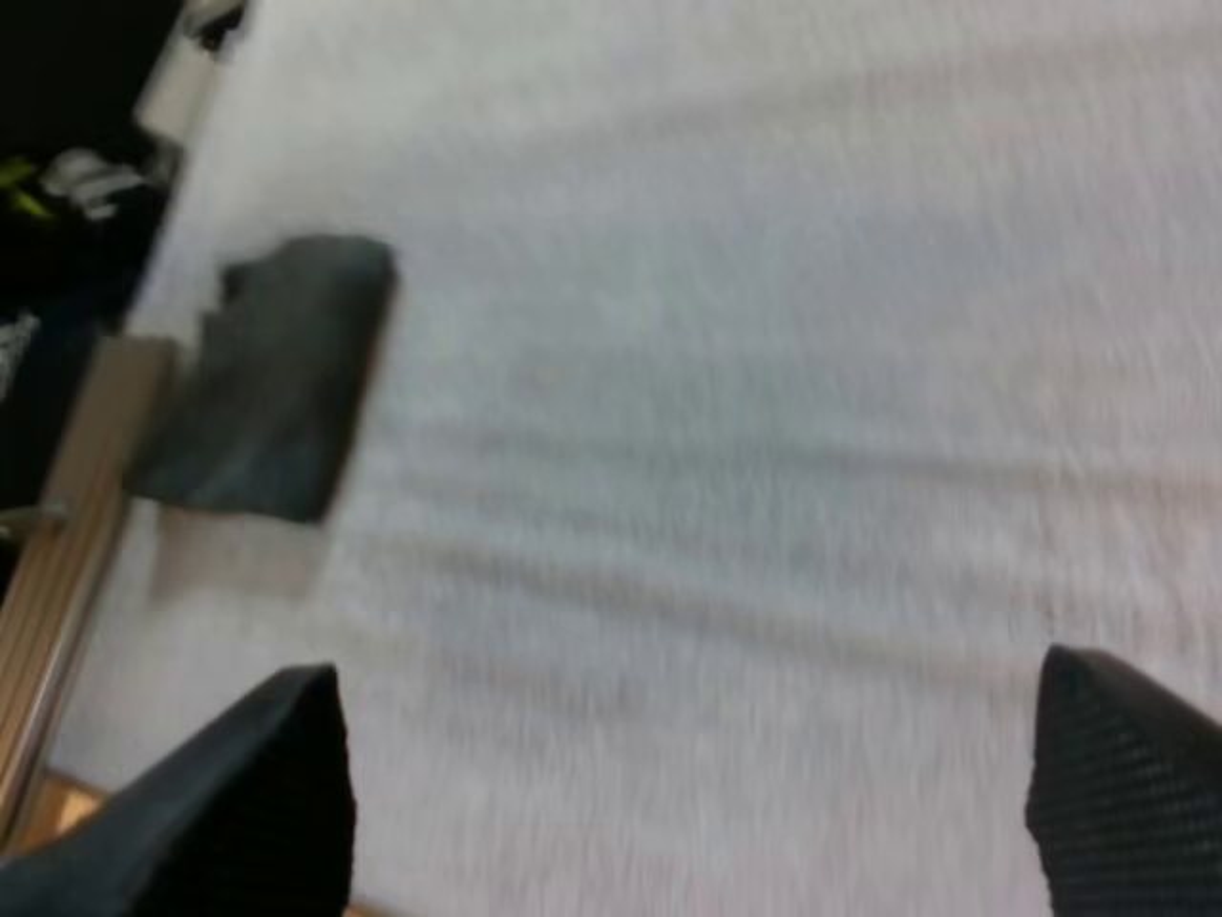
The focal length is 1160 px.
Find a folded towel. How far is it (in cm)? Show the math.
Location: (270, 375)
Endpoints: (222, 512), (313, 236)
Apparent size = √((313 - 222)² + (512 - 236)²) = 291 px
Real size ≈ 16.9 cm
Depth = focal length × real size / apparent size = 1160 × 16.9 / 291 = 67.4 cm
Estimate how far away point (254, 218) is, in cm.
73.9
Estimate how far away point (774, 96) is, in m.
0.529
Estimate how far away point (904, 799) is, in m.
0.383
